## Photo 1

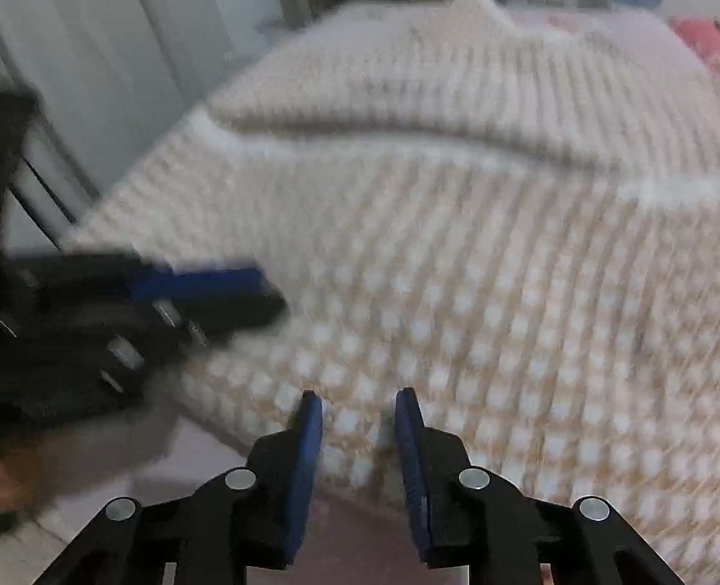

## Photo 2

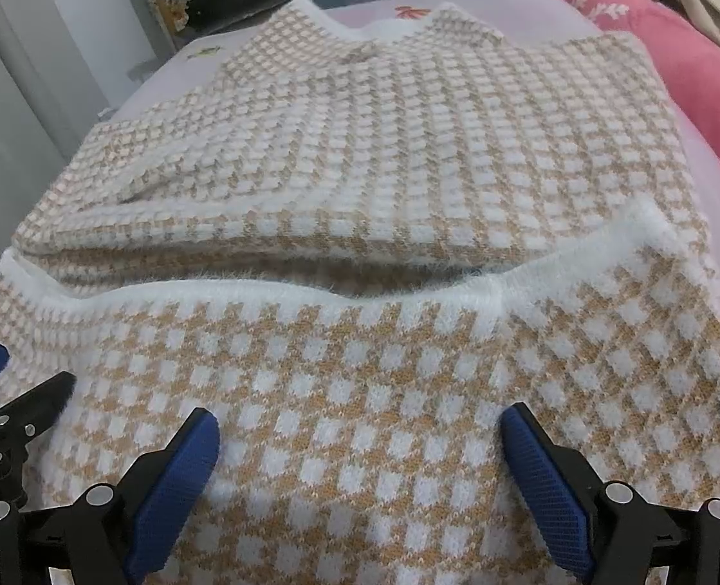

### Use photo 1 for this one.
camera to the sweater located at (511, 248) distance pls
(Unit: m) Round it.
I'd say 0.15 m.

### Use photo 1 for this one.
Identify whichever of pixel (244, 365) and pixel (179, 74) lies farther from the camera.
Pixel (179, 74), by depth.

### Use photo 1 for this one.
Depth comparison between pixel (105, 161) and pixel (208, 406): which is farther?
It would be pixel (105, 161).

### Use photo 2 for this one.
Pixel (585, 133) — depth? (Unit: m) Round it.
Estimated at 0.15 m.

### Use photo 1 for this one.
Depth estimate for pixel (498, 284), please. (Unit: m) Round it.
That's 0.14 m.

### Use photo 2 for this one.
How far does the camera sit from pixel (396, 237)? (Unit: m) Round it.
That's 0.13 m.

